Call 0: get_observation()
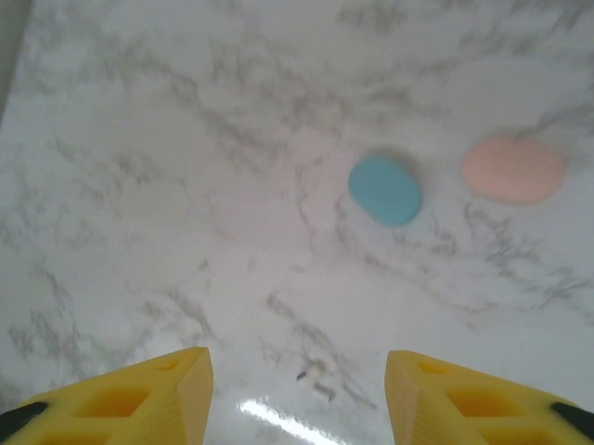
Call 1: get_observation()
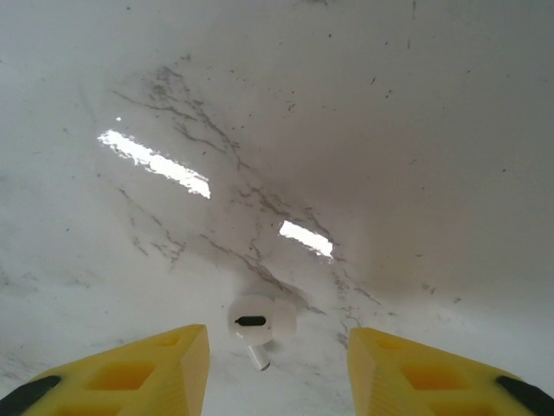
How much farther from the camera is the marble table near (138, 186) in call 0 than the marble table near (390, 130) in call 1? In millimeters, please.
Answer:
340 mm
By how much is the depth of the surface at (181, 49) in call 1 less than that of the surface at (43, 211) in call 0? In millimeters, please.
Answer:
415 mm
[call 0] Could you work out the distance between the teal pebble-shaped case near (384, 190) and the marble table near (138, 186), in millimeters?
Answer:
292 mm
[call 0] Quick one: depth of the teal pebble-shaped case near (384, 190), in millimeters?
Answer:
274 mm
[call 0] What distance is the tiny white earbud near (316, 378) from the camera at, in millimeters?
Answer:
301 mm
